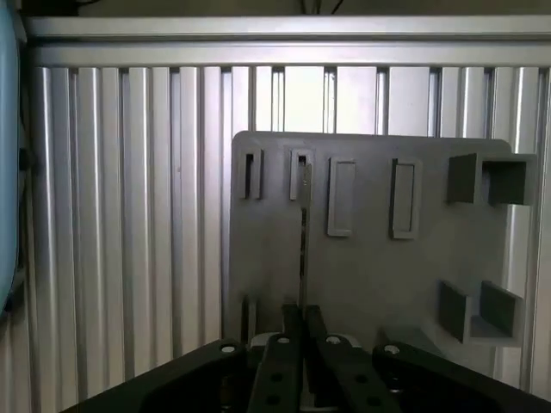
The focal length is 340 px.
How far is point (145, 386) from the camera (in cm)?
8.0
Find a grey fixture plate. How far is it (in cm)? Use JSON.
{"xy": [374, 279], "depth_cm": 25.5}
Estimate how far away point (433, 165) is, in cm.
24.9
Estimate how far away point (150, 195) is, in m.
0.266
